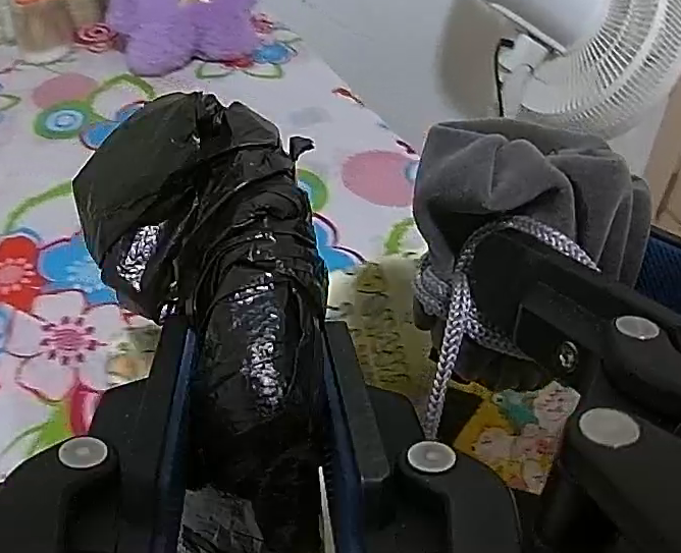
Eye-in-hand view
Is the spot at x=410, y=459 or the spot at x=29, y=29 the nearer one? spot at x=410, y=459
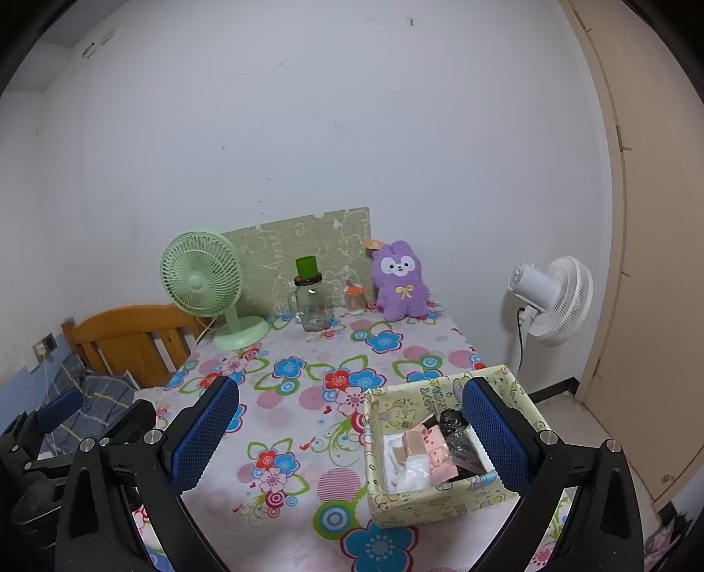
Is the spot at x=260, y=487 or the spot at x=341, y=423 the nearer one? spot at x=260, y=487
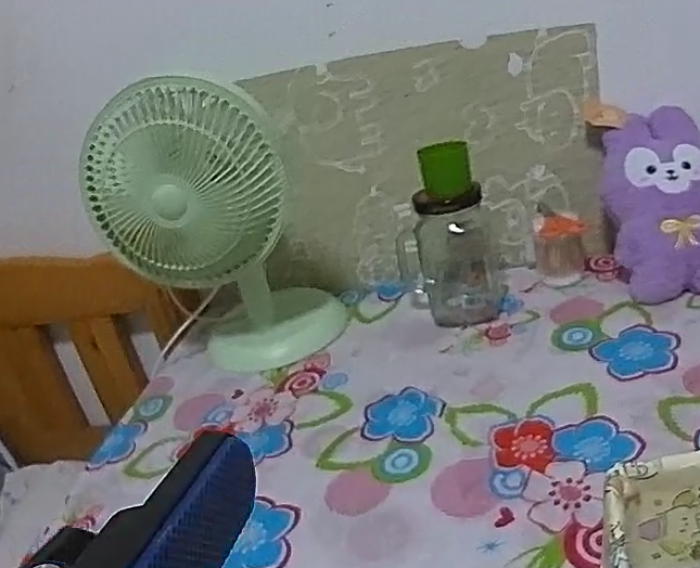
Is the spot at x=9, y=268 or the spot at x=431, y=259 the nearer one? spot at x=431, y=259
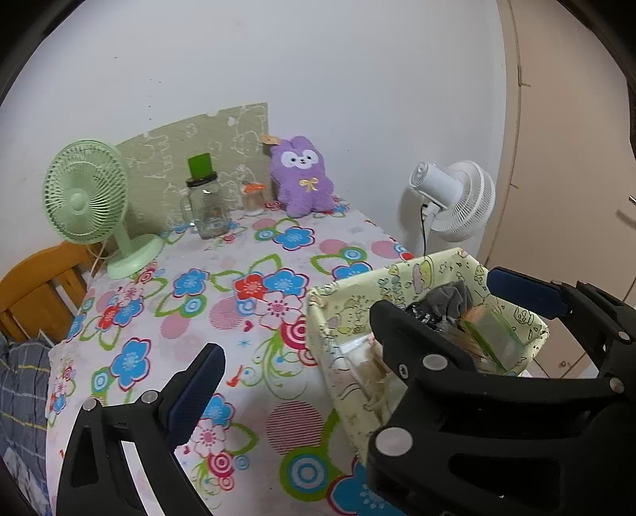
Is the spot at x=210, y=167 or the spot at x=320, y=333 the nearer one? spot at x=320, y=333
